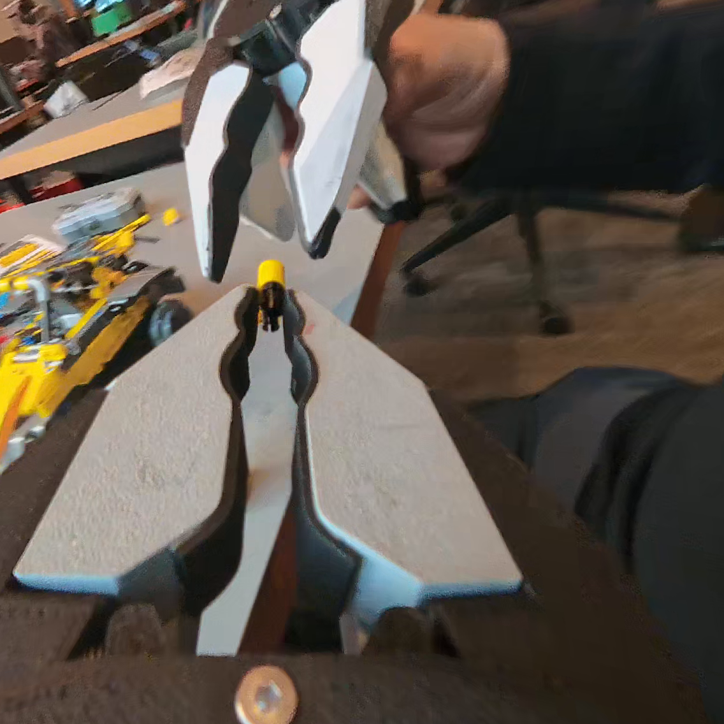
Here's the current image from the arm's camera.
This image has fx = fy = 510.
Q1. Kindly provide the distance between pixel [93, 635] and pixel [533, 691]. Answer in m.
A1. 0.049 m

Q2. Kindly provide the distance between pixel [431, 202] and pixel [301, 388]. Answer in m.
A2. 1.857 m

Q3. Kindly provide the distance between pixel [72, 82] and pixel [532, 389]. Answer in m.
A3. 1.136 m

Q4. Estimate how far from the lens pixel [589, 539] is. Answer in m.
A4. 0.077 m

